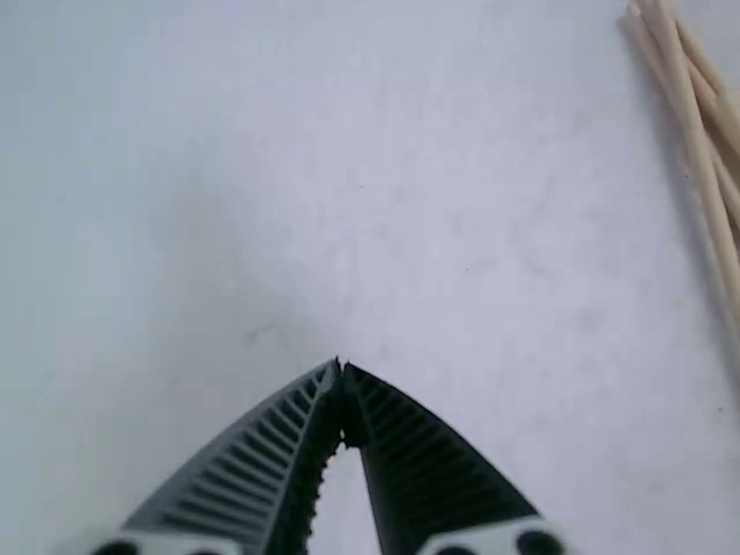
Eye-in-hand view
Operator: Where along the depth axis is the spot at (650, 441), counting from the camera (cm)?
Robot: Depth: 15.9 centimetres.
Operator: Where along the depth axis is the spot at (112, 276), counting from the camera (cm)?
Robot: Depth: 21.8 centimetres.
Operator: Where along the depth axis is the spot at (491, 429), counting from the camera (cm)?
Robot: Depth: 17.0 centimetres.
Operator: Where along the depth axis is the spot at (235, 372), counting from the camera (cm)?
Robot: Depth: 19.5 centimetres.
